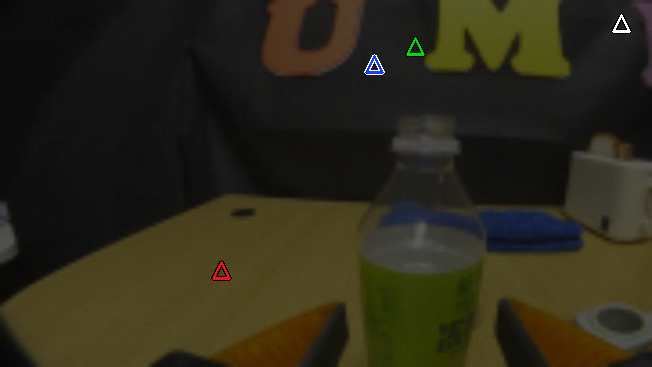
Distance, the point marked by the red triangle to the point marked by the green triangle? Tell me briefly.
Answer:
Roughly 59.9 centimeters in a straight line.
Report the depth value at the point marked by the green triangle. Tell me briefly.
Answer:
Roughly 58.3 centimeters from the viewpoint.
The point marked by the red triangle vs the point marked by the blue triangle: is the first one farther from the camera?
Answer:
no
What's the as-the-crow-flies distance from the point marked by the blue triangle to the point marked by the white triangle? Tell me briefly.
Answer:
I'd say 65.4 centimeters.
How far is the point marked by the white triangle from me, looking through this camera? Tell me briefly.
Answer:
I'd estimate 38.1 centimeters.
